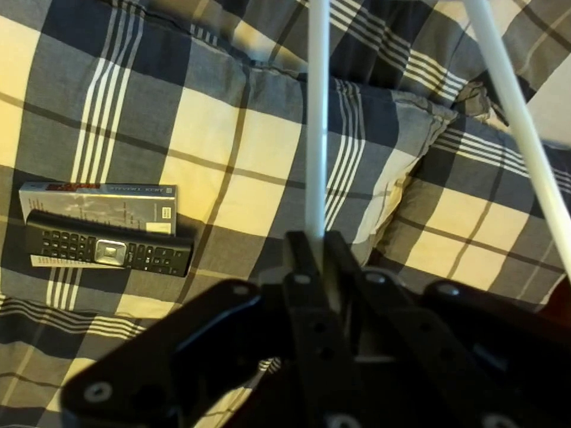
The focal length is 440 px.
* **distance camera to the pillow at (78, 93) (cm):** 45.8
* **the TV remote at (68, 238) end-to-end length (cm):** 18.5
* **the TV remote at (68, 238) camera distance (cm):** 48.6
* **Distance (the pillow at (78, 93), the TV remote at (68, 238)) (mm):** 159
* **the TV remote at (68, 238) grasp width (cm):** 4.5
